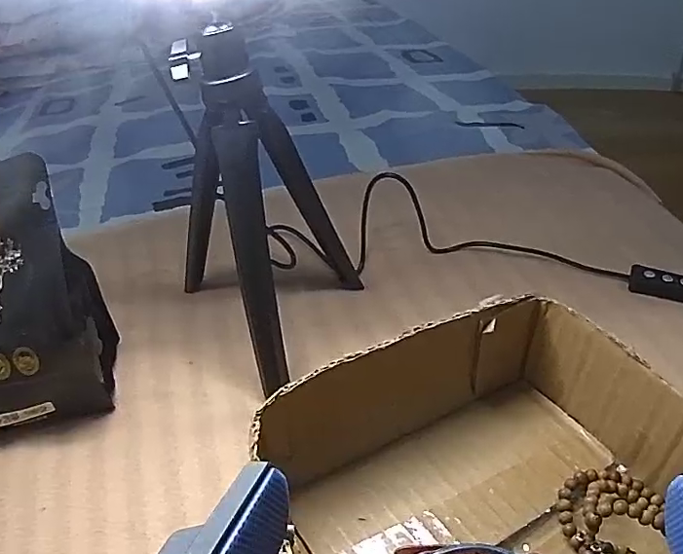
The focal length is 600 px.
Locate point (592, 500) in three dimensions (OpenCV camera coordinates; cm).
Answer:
(11.5, 10.5, 24.9)

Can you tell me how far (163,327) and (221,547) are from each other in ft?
1.051

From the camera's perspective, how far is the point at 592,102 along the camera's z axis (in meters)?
1.673

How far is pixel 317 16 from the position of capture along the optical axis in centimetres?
121.2

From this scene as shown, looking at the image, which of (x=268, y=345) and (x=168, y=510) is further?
(x=268, y=345)

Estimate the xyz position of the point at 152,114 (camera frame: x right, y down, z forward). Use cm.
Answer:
(-25.7, -21.4, 75.5)

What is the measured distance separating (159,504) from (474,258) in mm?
282

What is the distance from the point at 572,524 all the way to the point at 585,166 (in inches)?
16.63

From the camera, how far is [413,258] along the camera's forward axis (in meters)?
0.443

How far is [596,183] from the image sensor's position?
53.9cm

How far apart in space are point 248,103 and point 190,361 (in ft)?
0.527

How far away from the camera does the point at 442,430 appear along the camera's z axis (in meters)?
0.302

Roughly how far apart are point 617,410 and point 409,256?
0.211 metres

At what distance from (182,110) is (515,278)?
53.1 cm

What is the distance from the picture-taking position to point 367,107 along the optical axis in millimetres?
738

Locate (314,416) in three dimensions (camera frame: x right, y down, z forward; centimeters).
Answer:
(-1.3, 6.1, 26.3)

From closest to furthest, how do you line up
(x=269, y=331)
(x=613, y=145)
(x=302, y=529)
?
(x=302, y=529) → (x=269, y=331) → (x=613, y=145)

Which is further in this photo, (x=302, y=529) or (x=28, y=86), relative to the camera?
(x=28, y=86)

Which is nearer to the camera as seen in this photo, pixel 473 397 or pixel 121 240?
pixel 473 397

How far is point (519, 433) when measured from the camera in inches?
11.60

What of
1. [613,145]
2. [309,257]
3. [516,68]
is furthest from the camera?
[516,68]

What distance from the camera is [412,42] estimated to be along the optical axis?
1.023 m

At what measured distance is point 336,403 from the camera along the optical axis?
0.268 meters
